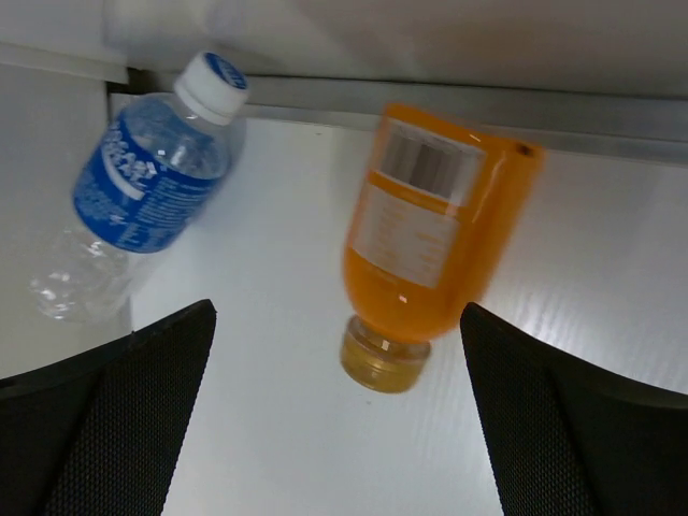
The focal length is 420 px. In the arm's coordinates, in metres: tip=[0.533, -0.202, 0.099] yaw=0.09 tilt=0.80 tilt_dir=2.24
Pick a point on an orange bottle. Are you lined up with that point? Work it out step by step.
Orange bottle: pixel (430, 226)
Where the gripper would land if it went straight down: (363, 293)
Gap right in the image ≈ 0.025 m
Gap up in the image ≈ 0.029 m
Image right, in the arm's axes = (cos(yaw), sin(yaw)) = (cos(0.09), sin(0.09)) = (0.996, 0.090)
Image up, in the arm's axes = (-sin(yaw), cos(yaw)) = (-0.090, 0.996)
Move = gap right * image right + gap up * image up = 0.025 * (0.996, 0.090) + 0.029 * (-0.090, 0.996) = (0.022, 0.031) m
New position = tip + move = (0.533, -0.202) + (0.022, 0.031) = (0.555, -0.171) m
Distance to move = sqrt(0.022^2 + 0.031^2) = 0.038 m
Lined up (within 0.02 m)? 0.038 >= 0.02, so no
